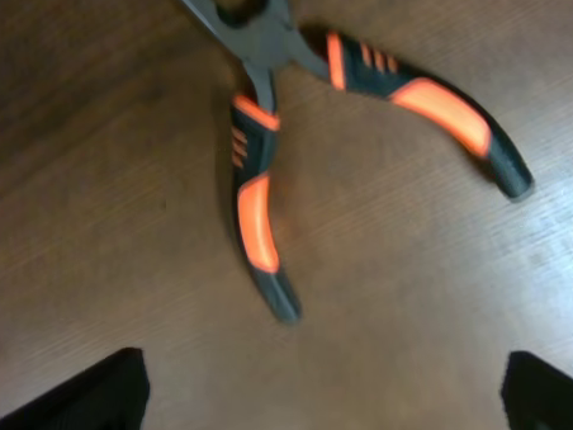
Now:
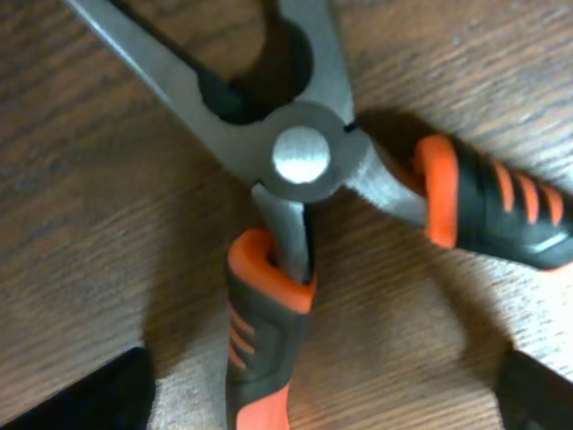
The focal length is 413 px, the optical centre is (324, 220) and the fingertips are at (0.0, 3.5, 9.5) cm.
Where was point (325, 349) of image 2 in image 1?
[291, 177]
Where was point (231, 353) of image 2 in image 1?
[236, 161]
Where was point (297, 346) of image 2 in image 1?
[270, 154]
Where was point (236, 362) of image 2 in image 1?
[237, 162]
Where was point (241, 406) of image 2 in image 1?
[240, 185]
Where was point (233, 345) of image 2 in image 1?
[235, 151]
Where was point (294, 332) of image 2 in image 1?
[267, 141]
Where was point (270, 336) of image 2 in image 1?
[254, 144]
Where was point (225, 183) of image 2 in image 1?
[230, 67]
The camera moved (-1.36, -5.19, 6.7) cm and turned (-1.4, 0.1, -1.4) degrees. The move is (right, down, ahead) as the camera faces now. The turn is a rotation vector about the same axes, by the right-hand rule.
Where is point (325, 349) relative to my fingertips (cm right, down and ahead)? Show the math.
Match in image 1: (291, 177)
Lens distortion: small
With the camera's turn undone = (291, 177) rotated by (1.4, -0.1, 1.4) degrees = (291, 166)
Disparity in y = 166 − 349 = -183 px
Pixels from centre = 166 − 220 = -54 px
Depth = (focal length × move down − pixels from centre × move ahead) ÷ disparity = (413 × (-5.19) − (-54) × 6.7) ÷ (-183) = (-2143.47 − (-361.8)) ÷ (-183) = -1781.67 ÷ (-183) = 9.7 cm
Right of the camera = (x − centre x) × depth ÷ focal length = (325 − 324) × 9.7 ÷ 413 = 0.0 cm
Down from the camera = (y − centre y) × depth ÷ focal length = (349 − 220) × 9.7 ÷ 413 = 3.0 cm
From the fingertips = (right, down, depth) − fingertips = (0.0, 3.0, 9.7) − (0.0, 3.5, 9.5) = (0.0, -0.5, 0.2) cm
Between the fingers? yes
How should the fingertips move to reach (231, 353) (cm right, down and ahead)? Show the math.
Match in image 1: (236, 161)
Lens distortion: small
With the camera's turn undone = (236, 161) rotated by (1.4, -0.1, 1.4) degrees = (237, 148)
Disparity in y = 148 − 353 = -205 px
Pixels from centre = 148 − 220 = -72 px
Depth = (focal length × move down − pixels from centre × move ahead) ÷ disparity = (413 × (-5.19) − (-72) × 6.7) ÷ (-205) = (-2143.47 − (-482.4)) ÷ (-205) = -1661.07 ÷ (-205) = 8.1 cm
Right of the camera = (x − centre x) × depth ÷ focal length = (231 − 324) × 8.1 ÷ 413 = -1.8 cm
Down from the camera = (y − centre y) × depth ÷ focal length = (353 − 220) × 8.1 ÷ 413 = 2.6 cm
From the fingertips = (right, down, depth) − fingertips = (-1.8, 2.6, 8.1) − (0.0, 3.5, 9.5) = (-1.8, -0.9, -1.4) cm
Between the fingers? maybe
